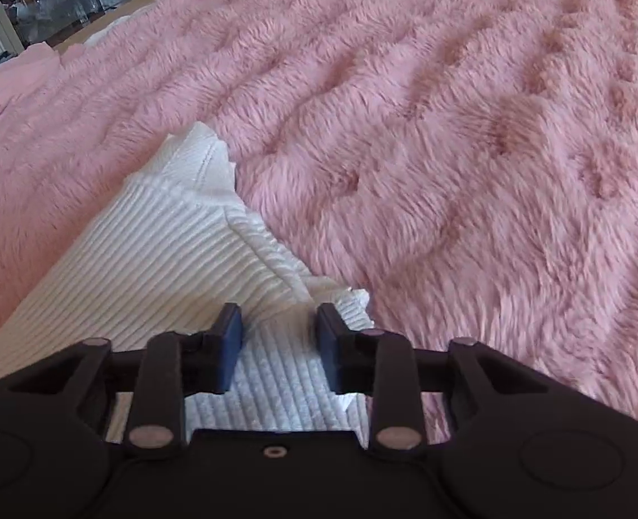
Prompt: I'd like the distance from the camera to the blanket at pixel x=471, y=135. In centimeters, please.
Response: 23.8 cm

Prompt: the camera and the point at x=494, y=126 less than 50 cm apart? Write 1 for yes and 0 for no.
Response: 1

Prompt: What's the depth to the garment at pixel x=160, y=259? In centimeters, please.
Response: 17.1 cm

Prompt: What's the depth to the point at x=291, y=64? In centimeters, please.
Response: 30.0 cm

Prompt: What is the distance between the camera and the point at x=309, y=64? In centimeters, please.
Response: 30.1 cm

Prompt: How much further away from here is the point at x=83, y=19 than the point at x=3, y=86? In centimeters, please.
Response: 229.3 cm

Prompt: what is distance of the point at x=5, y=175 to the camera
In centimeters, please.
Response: 28.8 cm

